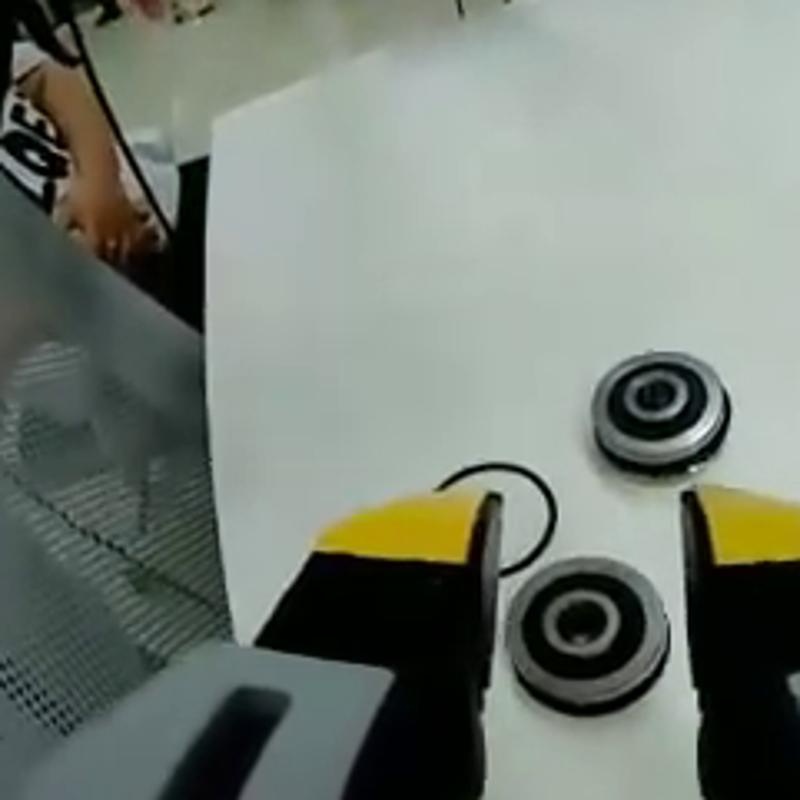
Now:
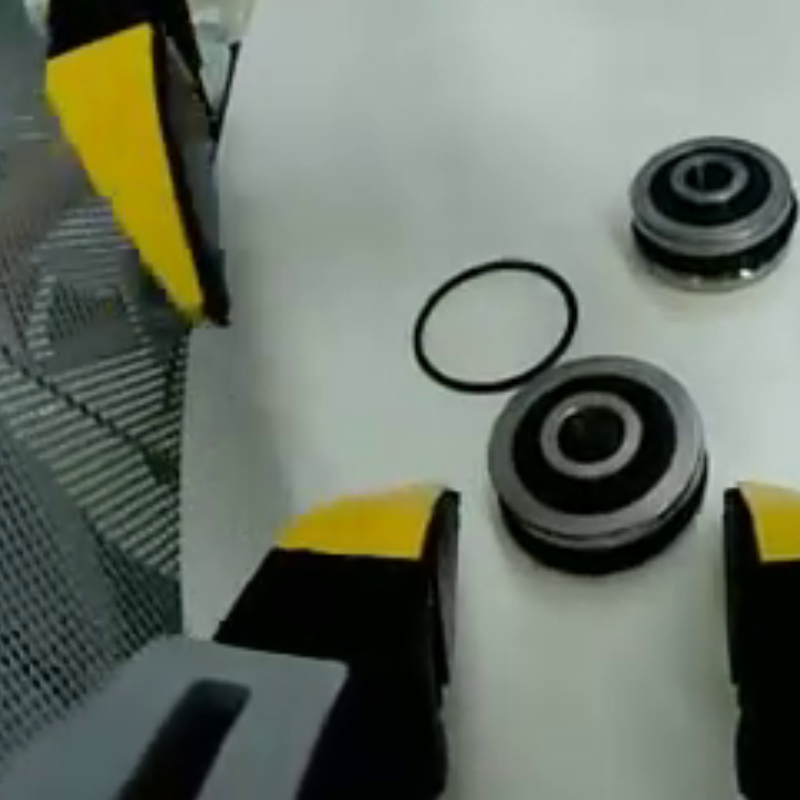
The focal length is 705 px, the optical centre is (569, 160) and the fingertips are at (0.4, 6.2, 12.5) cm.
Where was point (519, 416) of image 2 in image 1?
[523, 606]
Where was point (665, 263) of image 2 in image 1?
[626, 467]
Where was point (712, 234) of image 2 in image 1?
[662, 447]
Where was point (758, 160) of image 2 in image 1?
[696, 374]
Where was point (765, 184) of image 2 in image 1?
[702, 396]
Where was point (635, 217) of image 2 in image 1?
[597, 428]
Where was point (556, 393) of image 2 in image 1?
[549, 590]
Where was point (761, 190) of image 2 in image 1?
[700, 403]
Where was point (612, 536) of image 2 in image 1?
[603, 693]
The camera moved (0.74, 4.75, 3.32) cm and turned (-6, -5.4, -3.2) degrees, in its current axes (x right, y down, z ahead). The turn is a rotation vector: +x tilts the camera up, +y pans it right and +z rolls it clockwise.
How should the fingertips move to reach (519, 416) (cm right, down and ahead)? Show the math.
Match in image 1: (523, 606)
Lens distortion: too large to triangulate
Depth: about 13.3 cm
Right of the camera: about -1.0 cm
Down from the camera: about 5.1 cm
Offset = (right, down, depth) - fingertips = (-1.0, 5.1, 13.3) - (0.4, 6.2, 12.5) = (-1.4, -1.1, 0.8) cm
Is that point where the fingertips would close? maybe
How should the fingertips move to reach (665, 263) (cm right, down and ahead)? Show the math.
Match in image 1: (626, 467)
Lens distortion: too large to triangulate
Depth: about 17.3 cm
Right of the camera = (x - centre x) * depth / focal length = (665 - 569) * 17.3 / 705 = 2.4 cm
Down from the camera = (y - centre y) * depth / focal length = (263 - 160) * 17.3 / 705 = 2.5 cm
Offset = (right, down, depth) - fingertips = (2.4, 2.5, 17.3) - (0.4, 6.2, 12.5) = (2.0, -3.7, 4.8) cm
Is that point where the fingertips would close? no
